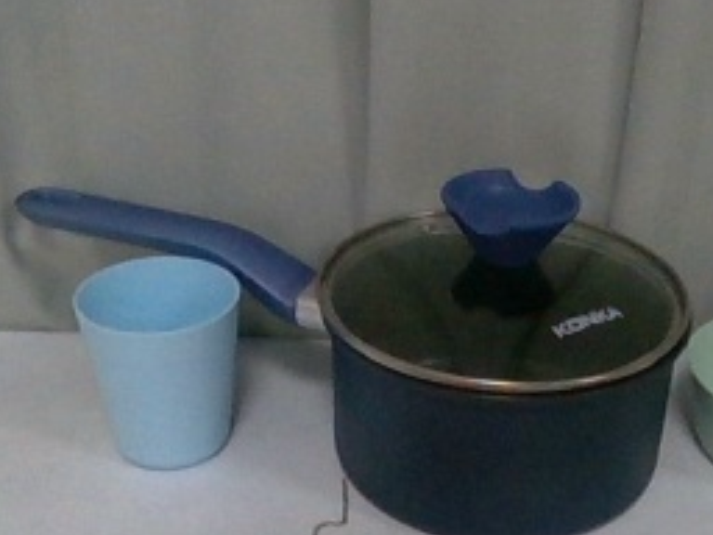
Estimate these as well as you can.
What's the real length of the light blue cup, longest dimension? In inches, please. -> Approx. 4.1in
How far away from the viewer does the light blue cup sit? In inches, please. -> Approx. 20.0in
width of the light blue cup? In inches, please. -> Approx. 2.6in
